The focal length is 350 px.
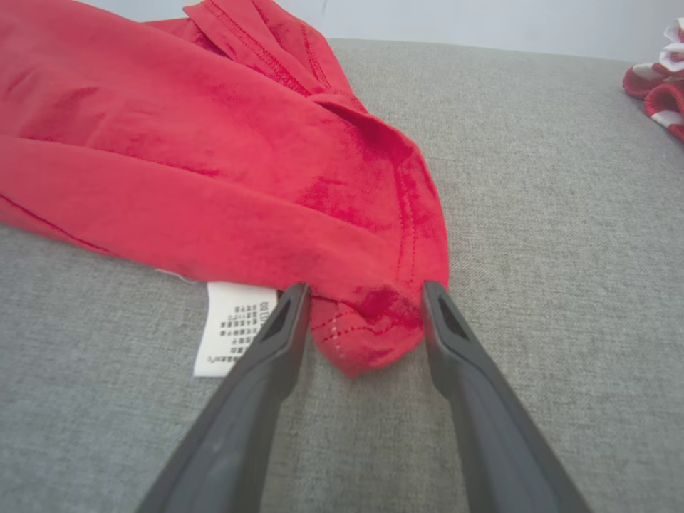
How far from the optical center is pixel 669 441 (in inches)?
3.35

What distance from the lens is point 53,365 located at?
0.371ft

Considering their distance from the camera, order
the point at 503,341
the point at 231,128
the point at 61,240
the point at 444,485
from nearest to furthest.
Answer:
the point at 444,485 < the point at 503,341 < the point at 61,240 < the point at 231,128

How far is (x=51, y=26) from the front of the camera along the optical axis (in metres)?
0.25

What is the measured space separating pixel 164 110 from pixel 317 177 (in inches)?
3.72

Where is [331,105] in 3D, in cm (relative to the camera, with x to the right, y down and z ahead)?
(-0.5, -7.2, 17.3)

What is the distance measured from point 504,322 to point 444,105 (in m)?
0.16

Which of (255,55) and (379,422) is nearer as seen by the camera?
(379,422)

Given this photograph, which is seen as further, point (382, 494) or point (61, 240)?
point (61, 240)

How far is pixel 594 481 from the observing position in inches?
3.21

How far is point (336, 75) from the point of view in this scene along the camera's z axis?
22.6 centimetres

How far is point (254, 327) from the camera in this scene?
117 millimetres

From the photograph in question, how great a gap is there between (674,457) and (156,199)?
0.642ft

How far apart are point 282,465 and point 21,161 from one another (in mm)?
174

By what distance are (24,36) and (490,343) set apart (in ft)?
1.11

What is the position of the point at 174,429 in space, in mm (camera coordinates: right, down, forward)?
(-48, 49, 99)

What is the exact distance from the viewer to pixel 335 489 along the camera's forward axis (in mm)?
87

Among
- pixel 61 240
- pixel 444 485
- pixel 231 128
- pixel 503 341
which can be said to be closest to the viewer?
pixel 444 485

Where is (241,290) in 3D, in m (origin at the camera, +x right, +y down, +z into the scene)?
(-0.037, 0.012, 0.129)

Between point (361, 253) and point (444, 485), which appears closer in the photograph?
point (444, 485)

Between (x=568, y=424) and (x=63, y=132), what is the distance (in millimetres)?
241

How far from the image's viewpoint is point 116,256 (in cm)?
14.1

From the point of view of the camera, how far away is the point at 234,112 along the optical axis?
7.42 inches
